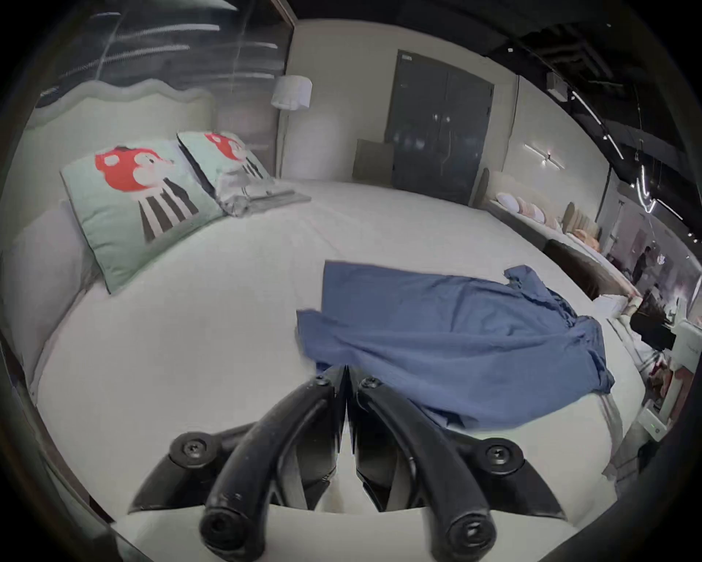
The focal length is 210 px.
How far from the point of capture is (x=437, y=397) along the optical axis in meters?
0.187

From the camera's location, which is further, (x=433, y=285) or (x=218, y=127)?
(x=218, y=127)

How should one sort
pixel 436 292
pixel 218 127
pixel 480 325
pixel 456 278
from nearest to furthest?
pixel 480 325 < pixel 436 292 < pixel 456 278 < pixel 218 127

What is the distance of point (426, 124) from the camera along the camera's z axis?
2086mm

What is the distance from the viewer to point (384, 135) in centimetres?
220.0

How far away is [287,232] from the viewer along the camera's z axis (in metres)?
0.488

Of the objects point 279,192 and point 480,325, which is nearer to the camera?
point 480,325

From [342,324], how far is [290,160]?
2.698 metres

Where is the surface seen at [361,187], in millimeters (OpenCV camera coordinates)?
(53, -527, 1096)

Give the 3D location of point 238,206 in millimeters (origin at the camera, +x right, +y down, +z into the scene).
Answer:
(-341, -223, 544)

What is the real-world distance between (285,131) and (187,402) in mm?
2881

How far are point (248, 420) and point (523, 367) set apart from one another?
1.192 feet

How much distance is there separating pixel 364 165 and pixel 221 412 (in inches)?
80.13

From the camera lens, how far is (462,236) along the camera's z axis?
2.137ft

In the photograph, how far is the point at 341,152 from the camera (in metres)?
2.304

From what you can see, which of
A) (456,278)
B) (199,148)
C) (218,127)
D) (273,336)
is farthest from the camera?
(218,127)

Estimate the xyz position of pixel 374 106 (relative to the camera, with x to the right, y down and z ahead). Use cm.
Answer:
(28.0, -215.7, 197.9)

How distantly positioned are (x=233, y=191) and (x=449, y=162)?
9.231 ft

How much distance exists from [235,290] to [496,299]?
1.577 feet

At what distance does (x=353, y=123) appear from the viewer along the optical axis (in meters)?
2.100

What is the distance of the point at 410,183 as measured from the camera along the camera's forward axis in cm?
258.1

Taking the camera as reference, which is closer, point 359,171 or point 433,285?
point 433,285

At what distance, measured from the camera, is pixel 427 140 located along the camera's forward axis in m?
2.217
